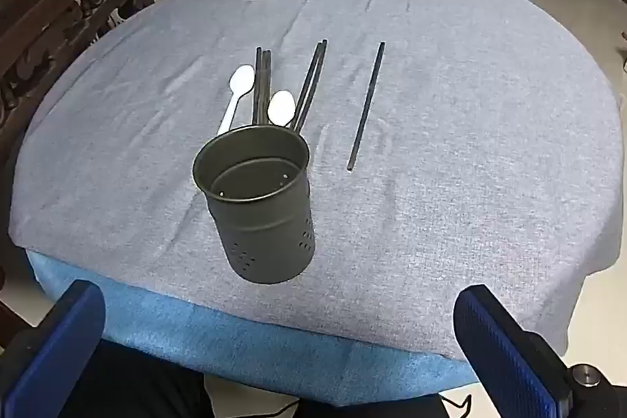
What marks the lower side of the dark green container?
It has groups of small round holes in it.

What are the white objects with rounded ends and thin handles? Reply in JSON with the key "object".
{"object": "spoons"}

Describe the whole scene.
A round table is covered with a grey cloth, with a blue layer showing along the near edge. A dark green container stands on it, with white spoons and dark chopsticks lying behind it. Two dark blue gripper fingers reach in from the bottom corners.

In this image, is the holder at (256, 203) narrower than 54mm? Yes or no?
no

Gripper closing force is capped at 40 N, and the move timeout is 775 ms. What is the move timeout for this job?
The move timeout is 775 ms.

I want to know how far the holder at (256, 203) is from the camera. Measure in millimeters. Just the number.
264

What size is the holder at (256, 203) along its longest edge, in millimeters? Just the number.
123

